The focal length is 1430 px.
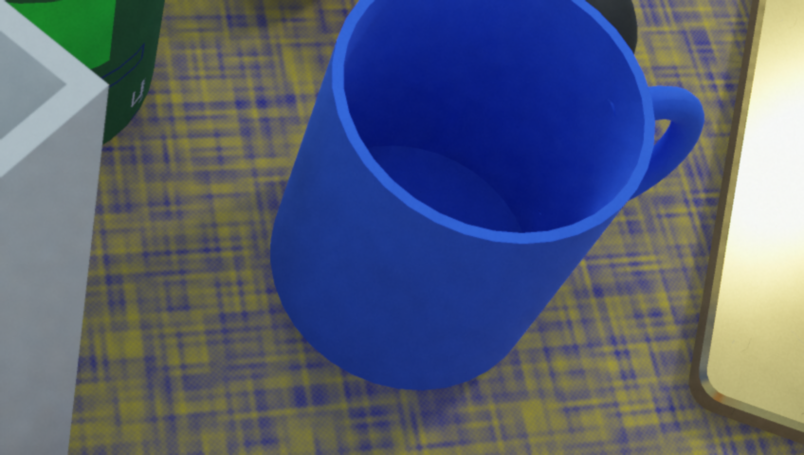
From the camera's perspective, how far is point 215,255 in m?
0.452

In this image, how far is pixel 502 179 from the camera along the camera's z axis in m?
0.477

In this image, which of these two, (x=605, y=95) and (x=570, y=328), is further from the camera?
(x=570, y=328)

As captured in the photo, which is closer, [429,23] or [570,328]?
[429,23]

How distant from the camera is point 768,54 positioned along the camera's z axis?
53.1 centimetres

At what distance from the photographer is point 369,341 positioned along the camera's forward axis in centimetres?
42.2

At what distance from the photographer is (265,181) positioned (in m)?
0.469

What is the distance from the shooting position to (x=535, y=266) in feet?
1.232

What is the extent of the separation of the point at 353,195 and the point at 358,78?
6.6 cm

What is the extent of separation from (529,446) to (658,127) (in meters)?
0.138

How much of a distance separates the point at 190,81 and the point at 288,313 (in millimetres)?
90

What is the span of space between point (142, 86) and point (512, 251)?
0.491 ft

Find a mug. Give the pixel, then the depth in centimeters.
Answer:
[476, 155], 47.8 centimeters

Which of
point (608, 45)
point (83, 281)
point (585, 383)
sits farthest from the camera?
point (585, 383)

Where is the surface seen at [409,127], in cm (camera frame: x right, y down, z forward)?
(0.2, -3.3, 47.2)

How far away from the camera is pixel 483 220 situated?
1.565 ft

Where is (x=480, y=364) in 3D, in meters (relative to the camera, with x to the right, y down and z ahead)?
(0.024, 0.042, 0.440)

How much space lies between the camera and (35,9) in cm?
37.3
